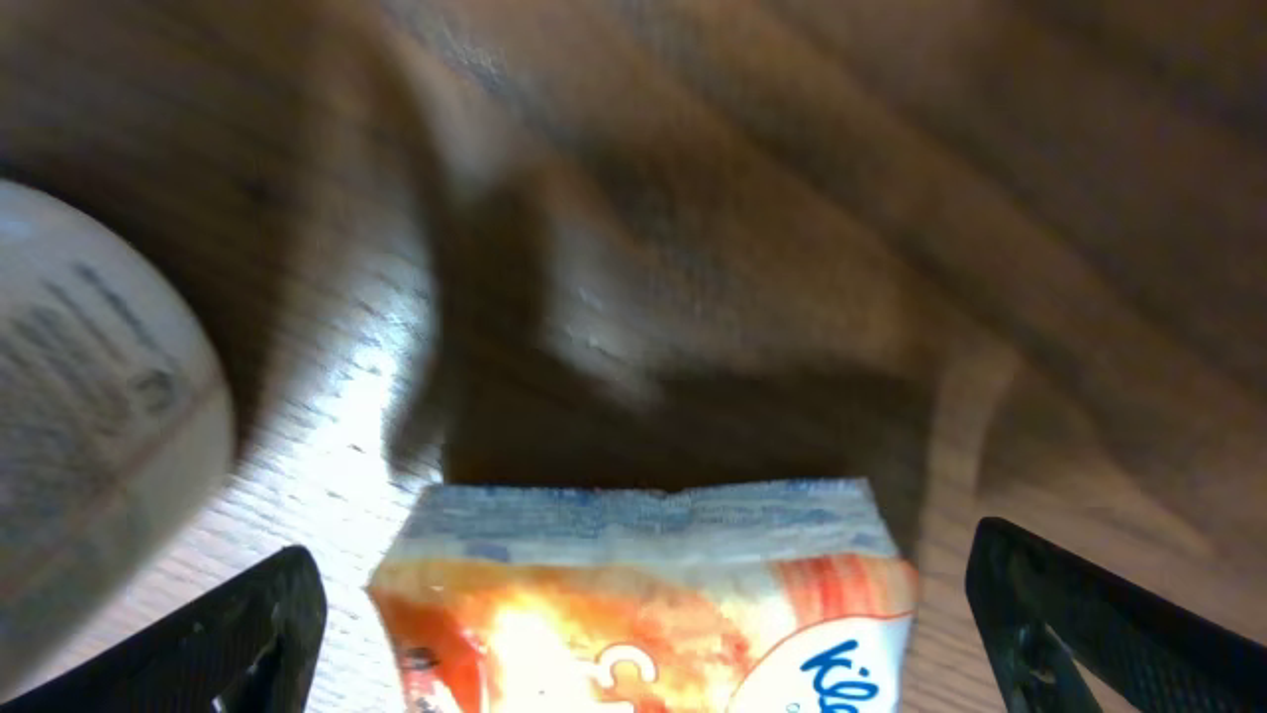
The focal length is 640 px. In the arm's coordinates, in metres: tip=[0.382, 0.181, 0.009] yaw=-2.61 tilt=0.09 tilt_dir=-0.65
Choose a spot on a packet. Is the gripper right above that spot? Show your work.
Packet: at (709, 601)
Where the gripper would land: (626, 589)
Error right in the image ≈ 0.011 m
Error up in the image ≈ 0.007 m
Image right, in the arm's axes = (cos(yaw), sin(yaw)) = (cos(-2.61), sin(-2.61)) = (-0.862, -0.507)
Image up, in the arm's axes = (-sin(yaw), cos(yaw)) = (0.507, -0.862)
Move = error right * image right + error up * image up = 0.011 * (-0.862, -0.507) + 0.007 * (0.507, -0.862) = (-0.006, -0.012) m
Target = tip + move = (0.382, 0.181) + (-0.006, -0.012) = (0.376, 0.169) m
Distance to move = sqrt((-0.006)^2 + (-0.012)^2) = 0.013 m
Lined up (within 0.02 m)? 0.013 < 0.02, so yes
